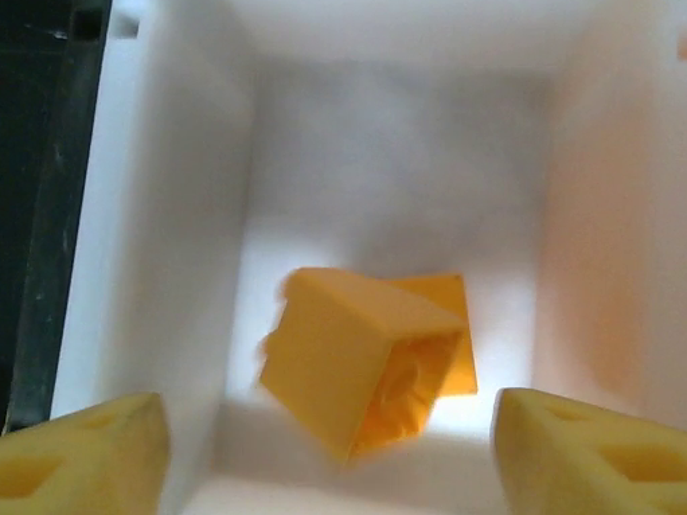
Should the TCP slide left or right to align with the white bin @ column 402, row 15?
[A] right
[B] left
A
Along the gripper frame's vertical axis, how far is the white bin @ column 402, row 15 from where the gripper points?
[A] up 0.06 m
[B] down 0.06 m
A
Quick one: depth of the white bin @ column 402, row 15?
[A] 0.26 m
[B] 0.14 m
B
